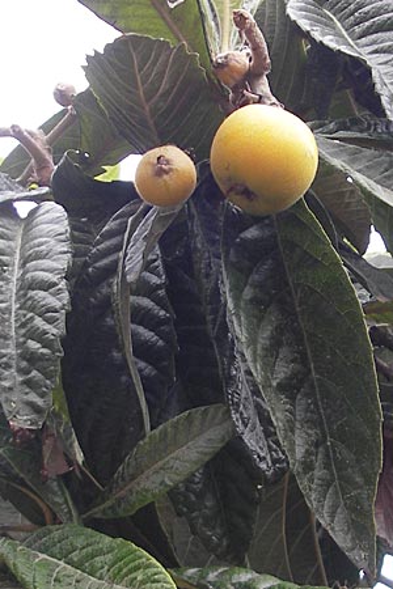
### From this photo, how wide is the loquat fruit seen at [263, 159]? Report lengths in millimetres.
Maybe 40 mm.

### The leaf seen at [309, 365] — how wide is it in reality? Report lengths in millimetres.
I'd say 46 mm.

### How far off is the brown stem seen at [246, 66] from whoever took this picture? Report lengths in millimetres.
623 mm.

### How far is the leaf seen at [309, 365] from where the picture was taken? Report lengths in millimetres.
That's 616 mm.

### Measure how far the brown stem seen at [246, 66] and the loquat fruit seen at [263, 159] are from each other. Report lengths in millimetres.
Approximately 63 mm.

